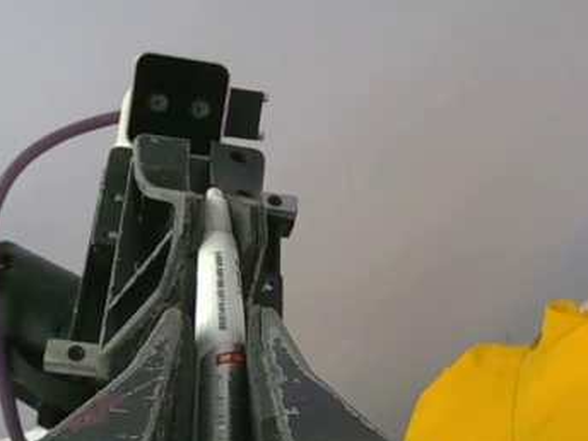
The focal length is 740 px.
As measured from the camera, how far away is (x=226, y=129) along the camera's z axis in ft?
1.072

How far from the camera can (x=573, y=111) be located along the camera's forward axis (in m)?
0.748

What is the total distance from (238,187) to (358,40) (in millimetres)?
467

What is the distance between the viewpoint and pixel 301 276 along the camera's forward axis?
747mm

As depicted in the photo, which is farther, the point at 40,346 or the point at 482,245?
the point at 482,245

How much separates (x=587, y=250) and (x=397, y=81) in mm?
269

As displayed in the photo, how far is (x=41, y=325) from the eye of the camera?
322 mm

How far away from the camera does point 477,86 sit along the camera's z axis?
2.396 feet

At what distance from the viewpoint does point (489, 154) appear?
2.448 ft

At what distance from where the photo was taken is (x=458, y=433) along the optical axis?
2.080 ft

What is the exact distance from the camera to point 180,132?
1.042 ft

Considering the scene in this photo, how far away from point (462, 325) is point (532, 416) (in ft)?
0.693

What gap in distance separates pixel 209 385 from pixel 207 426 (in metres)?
0.011

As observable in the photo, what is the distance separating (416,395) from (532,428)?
0.764ft

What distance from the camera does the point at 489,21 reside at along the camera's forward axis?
719mm

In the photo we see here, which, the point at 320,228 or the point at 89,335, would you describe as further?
the point at 320,228

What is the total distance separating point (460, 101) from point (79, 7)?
14.66 inches

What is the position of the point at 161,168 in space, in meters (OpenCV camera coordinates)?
(-0.048, -0.019, 0.266)

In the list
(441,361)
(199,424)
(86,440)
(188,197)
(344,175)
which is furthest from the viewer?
(441,361)

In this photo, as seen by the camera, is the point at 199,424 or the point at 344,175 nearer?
the point at 199,424

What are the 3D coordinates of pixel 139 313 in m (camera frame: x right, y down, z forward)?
(-0.045, 0.027, 0.210)

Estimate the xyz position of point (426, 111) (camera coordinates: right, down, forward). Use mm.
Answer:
(127, -105, 728)

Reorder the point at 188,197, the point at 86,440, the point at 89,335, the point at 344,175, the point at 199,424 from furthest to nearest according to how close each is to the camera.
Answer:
the point at 344,175
the point at 89,335
the point at 188,197
the point at 199,424
the point at 86,440
